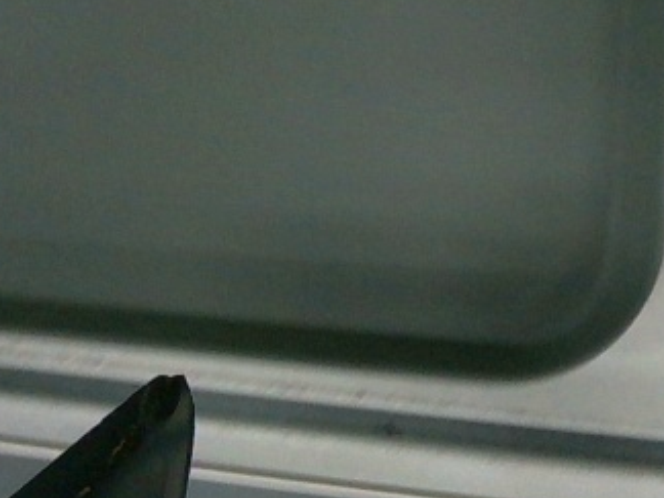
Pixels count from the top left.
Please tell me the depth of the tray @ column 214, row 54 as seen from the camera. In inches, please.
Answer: 8.1 in
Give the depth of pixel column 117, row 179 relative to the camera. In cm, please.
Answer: 20.1 cm
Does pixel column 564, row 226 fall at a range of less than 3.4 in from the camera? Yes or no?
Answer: no
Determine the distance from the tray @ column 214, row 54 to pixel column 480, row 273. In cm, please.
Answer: 8.6 cm
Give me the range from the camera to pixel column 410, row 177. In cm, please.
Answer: 18.5 cm
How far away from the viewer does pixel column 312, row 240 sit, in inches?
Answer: 7.3 in
